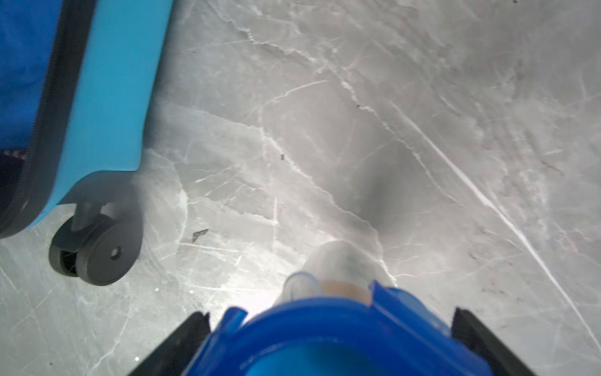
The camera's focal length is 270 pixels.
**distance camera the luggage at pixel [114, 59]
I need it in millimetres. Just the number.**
220

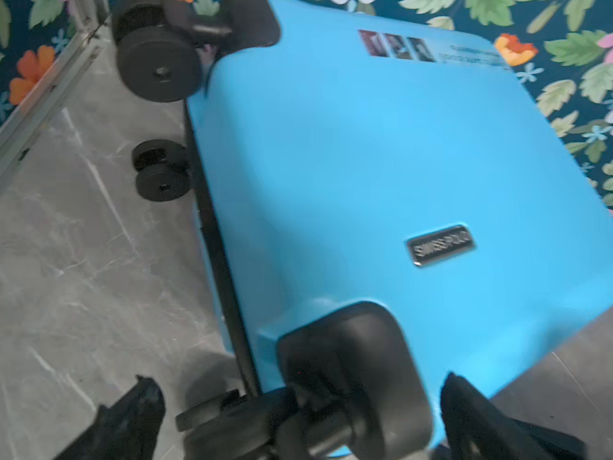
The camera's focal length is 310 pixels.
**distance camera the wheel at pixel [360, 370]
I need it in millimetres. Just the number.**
148

